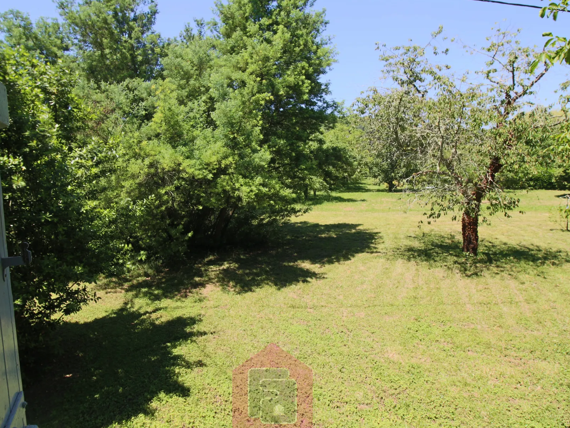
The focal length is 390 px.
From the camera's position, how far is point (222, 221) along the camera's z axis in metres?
12.2

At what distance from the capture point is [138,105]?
1139 centimetres

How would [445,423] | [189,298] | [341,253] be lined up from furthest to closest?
[341,253] > [189,298] > [445,423]

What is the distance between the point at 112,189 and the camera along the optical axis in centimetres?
813

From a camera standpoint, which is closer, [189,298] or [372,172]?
[189,298]

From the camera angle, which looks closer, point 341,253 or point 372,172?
point 341,253

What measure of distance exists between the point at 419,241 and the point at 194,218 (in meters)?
7.74

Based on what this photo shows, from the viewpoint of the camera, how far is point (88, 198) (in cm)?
581

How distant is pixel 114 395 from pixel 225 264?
20.8ft

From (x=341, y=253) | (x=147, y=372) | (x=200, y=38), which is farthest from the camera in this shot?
(x=200, y=38)

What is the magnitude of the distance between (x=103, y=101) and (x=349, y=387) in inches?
424

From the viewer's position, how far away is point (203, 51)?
12316mm

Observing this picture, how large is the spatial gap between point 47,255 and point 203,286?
5.00 meters

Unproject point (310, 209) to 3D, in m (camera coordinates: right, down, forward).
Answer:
(0.87, -0.16, 13.51)

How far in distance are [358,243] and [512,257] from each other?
4625mm

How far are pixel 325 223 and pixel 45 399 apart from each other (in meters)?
14.5

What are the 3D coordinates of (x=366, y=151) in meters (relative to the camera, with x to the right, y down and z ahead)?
(2.95, -2.29, 14.22)

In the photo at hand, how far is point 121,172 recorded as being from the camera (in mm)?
8473

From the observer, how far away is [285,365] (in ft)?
18.6

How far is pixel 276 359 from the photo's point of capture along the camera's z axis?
229 inches

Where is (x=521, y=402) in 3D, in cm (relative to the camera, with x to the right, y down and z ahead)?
(289, 229, 489)

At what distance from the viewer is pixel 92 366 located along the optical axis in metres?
5.64

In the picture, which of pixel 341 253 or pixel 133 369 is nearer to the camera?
pixel 133 369
